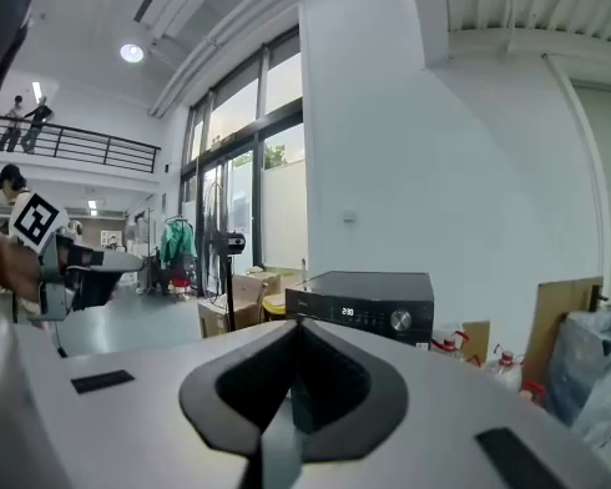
measured depth of the spot at pixel <323, 202>	1.58 m
closer: the spot at pixel <311, 303> or the spot at pixel <223, 150>	the spot at pixel <311, 303>
depth to the spot at pixel <256, 109>	2.39 m
